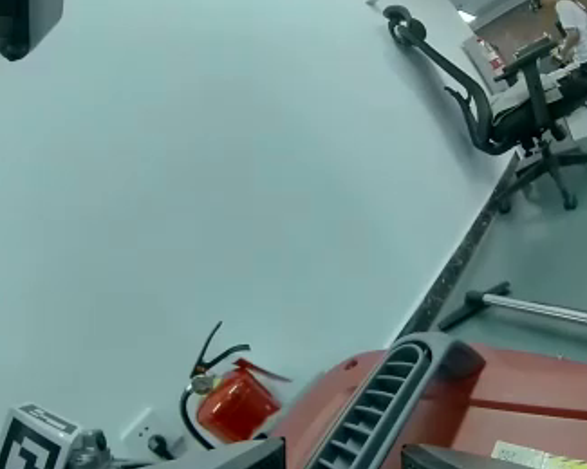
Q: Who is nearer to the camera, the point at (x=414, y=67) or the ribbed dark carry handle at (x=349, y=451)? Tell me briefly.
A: The ribbed dark carry handle at (x=349, y=451), I think.
